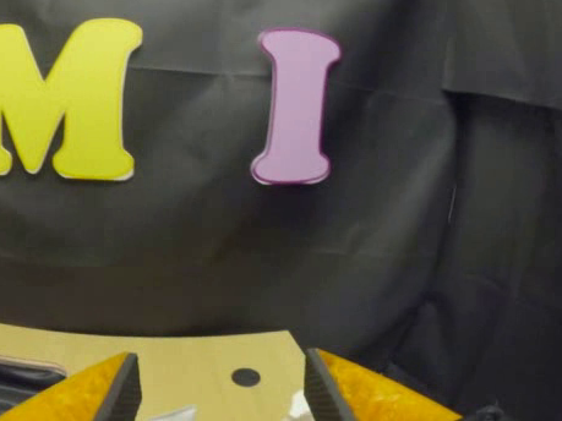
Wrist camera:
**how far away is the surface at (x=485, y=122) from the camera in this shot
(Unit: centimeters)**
86.7 centimeters

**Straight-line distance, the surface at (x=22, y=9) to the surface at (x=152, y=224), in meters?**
0.553 meters

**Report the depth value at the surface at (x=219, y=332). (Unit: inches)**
32.7 inches

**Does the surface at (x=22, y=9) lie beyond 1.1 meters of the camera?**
no

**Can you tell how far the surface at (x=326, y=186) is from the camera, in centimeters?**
81.7 centimeters

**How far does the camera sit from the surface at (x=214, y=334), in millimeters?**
830 millimeters

